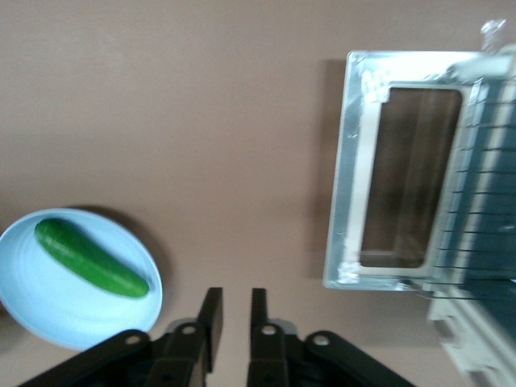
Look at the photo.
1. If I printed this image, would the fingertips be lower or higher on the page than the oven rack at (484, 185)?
The fingertips are lower in the image.
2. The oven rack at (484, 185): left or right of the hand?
Confirmed: right.
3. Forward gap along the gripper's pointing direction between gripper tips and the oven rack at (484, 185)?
About 19.9 centimeters.
